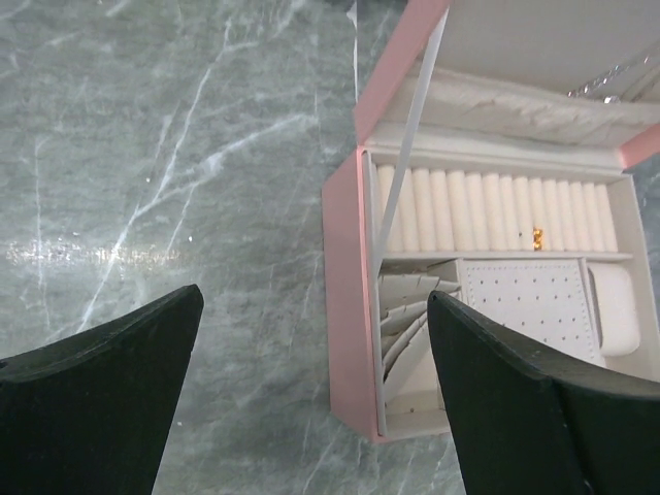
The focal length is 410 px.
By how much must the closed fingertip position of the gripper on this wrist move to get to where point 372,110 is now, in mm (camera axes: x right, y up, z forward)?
(31, 95, 75)

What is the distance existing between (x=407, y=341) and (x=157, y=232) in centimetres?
18.2

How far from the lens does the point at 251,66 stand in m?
0.317

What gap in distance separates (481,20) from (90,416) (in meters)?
0.212

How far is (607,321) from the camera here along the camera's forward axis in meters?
0.286

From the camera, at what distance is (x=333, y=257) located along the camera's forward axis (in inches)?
11.29

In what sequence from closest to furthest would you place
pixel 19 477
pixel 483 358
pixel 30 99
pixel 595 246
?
pixel 19 477 → pixel 483 358 → pixel 30 99 → pixel 595 246

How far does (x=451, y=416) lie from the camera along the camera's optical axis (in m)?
0.120

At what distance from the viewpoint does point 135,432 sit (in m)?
0.102

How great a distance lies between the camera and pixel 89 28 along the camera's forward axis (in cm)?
28.4

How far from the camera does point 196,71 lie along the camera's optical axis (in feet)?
0.994

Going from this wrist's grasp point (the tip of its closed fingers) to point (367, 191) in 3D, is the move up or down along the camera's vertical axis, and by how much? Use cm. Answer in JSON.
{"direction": "up", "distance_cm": 5.2}

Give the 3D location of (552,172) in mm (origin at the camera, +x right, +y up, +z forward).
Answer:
(166, 57, 296)

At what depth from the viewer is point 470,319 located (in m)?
0.111

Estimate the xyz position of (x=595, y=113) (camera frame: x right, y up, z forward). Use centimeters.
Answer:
(17.2, 8.8, 25.8)

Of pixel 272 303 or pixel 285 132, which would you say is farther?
pixel 285 132

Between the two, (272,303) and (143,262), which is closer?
(143,262)

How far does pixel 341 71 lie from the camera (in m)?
0.342

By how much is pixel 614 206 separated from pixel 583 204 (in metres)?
0.031

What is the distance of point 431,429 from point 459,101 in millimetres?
190

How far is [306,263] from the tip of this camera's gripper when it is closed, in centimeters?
15.6

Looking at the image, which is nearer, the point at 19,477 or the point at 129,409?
the point at 19,477

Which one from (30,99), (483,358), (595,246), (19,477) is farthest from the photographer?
(595,246)

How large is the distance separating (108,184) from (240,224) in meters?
0.092

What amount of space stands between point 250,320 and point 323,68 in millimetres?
214

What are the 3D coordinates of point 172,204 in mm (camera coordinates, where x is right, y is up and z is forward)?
(-109, 32, 282)

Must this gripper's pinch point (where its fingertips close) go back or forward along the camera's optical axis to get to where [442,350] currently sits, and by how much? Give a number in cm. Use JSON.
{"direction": "back", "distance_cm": 2.0}
